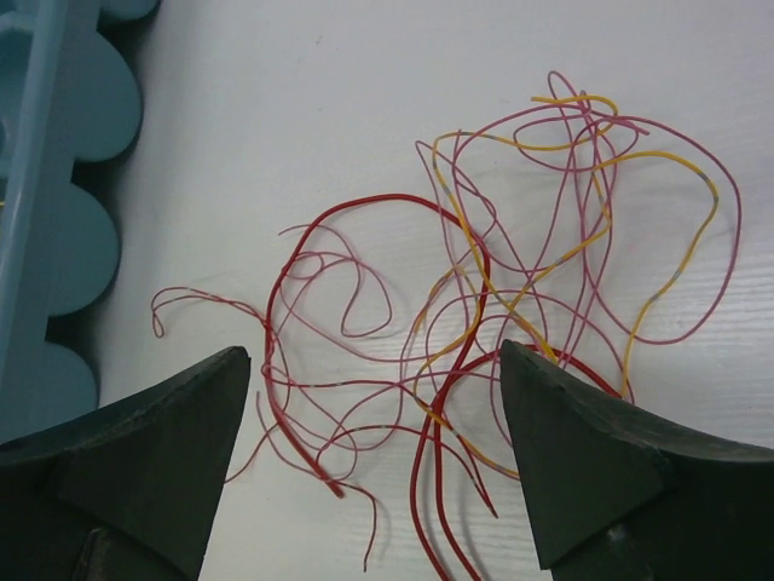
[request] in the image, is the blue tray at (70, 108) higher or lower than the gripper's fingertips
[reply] higher
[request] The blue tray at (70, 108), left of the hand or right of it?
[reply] left
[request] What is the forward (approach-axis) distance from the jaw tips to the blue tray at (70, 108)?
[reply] 23.6 cm
